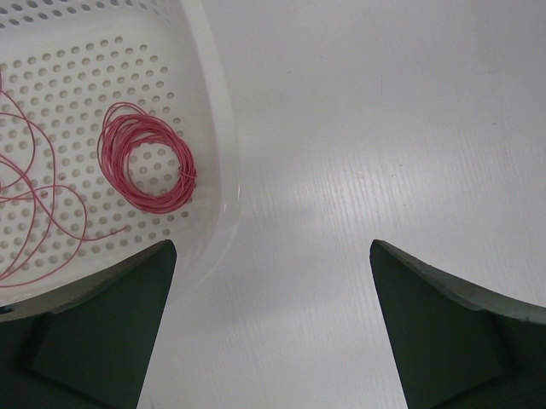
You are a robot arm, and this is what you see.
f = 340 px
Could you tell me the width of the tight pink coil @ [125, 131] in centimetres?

6.4

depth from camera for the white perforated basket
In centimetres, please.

26.6

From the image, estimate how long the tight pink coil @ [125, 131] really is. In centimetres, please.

9.6

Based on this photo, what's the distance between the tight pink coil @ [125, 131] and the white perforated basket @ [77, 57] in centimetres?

7.4

